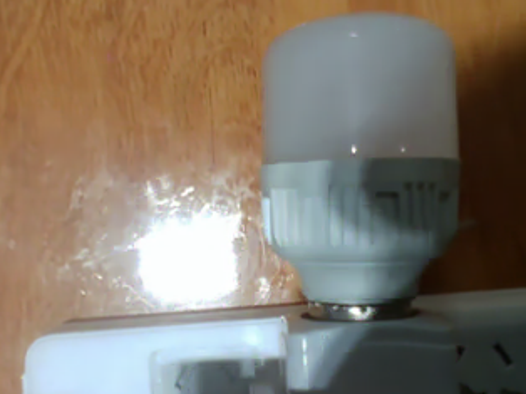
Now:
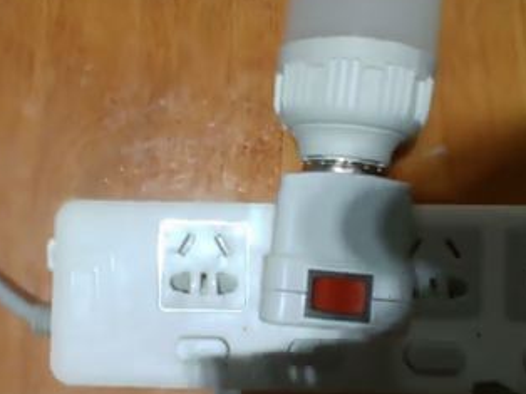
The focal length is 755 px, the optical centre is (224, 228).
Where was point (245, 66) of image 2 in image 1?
[231, 144]
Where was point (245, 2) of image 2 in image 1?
[223, 70]
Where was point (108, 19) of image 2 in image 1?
[65, 105]
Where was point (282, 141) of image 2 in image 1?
hidden
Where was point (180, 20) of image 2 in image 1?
[149, 99]
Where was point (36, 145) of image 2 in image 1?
out of view
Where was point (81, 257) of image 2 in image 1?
out of view
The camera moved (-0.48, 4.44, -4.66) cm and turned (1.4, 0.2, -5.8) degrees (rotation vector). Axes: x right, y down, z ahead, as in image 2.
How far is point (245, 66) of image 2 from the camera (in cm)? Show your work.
Same point in image 1: (231, 144)
Lens distortion: small
With the camera's turn undone = (231, 144) rotated by (-1.4, -0.2, 5.8) degrees = (236, 164)
Shift in y = 164 − 66 = 98 px
Pixels from centre = 164 − 228 = -64 px
Depth = (focal length × move down − pixels from centre × move ahead) ÷ shift = (755 × 4.44 − (-64) × (-4.66)) ÷ 98 = (3352.2 − 298.24) ÷ 98 = 3053.96 ÷ 98 = 31.2 cm
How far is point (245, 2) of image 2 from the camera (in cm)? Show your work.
Same point in image 1: (223, 70)
Lens distortion: small
With the camera's turn undone = (223, 70) rotated by (-1.4, -0.2, 5.8) degrees = (235, 90)
Shift in y = 90 − 2 = 88 px
Pixels from centre = 90 − 228 = -138 px
Depth = (focal length × move down − pixels from centre × move ahead) ÷ shift = (755 × 4.44 − (-138) × (-4.66)) ÷ 88 = (3352.2 − 643.08) ÷ 88 = 2709.12 ÷ 88 = 30.8 cm
